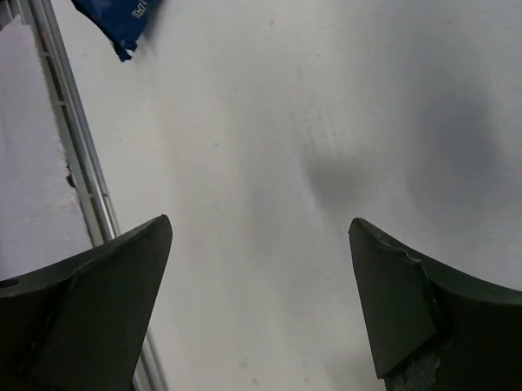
- Estimate depth: the blue crisp bag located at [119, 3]. Reply in plain English.
- About 8.7 in.
- aligned with the blue crisp bag within 2 in? (Y/N)
- N.
